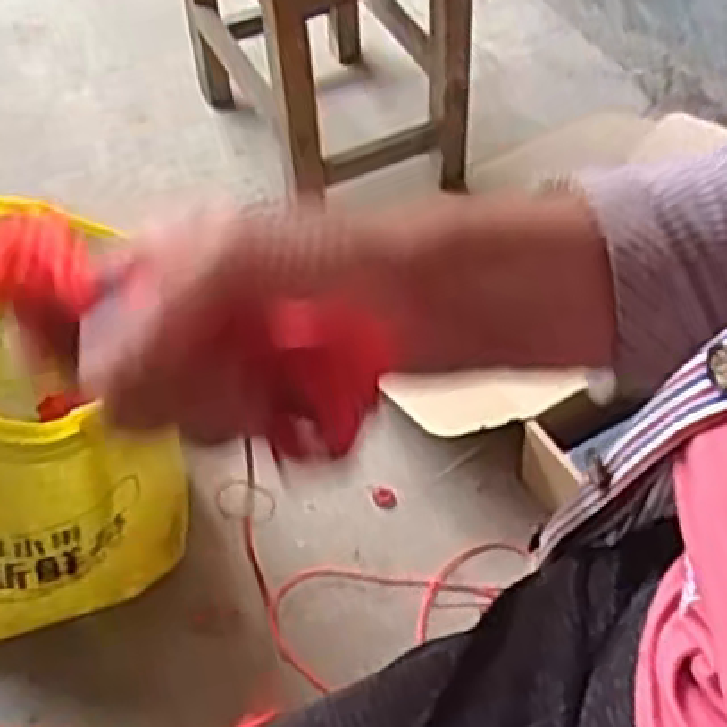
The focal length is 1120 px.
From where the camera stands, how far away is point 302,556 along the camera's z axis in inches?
33.90

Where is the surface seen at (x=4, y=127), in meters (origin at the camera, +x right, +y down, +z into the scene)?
(-0.384, -0.254, 1.183)

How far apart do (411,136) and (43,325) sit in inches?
27.69

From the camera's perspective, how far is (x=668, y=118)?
1102 millimetres

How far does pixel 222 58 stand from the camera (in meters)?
1.147

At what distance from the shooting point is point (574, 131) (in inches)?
44.60

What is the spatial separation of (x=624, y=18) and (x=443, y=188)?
0.275 meters

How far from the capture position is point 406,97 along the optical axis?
1.232 meters

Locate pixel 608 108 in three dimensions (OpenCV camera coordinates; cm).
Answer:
(25.0, -26.3, 113.4)

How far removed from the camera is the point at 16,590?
757 mm

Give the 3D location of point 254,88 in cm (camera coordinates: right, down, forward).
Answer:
(-11.7, -29.7, 118.7)

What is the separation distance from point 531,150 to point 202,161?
0.337 m

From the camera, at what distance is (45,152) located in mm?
1159

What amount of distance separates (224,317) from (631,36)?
2.966 ft

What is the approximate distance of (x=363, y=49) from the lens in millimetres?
1198

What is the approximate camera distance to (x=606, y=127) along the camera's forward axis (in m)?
1.129

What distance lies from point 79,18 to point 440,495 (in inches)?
29.74
